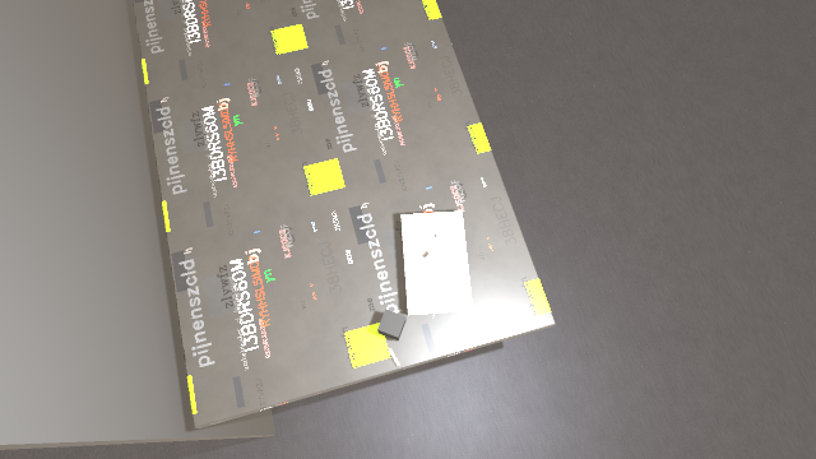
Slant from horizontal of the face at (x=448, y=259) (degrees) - 0 deg
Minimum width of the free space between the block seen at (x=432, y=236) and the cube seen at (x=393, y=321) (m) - 0.011 m
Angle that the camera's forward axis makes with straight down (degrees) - 20 deg
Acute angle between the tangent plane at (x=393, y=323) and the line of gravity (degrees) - 90 deg
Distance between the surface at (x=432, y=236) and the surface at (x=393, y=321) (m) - 0.182 m
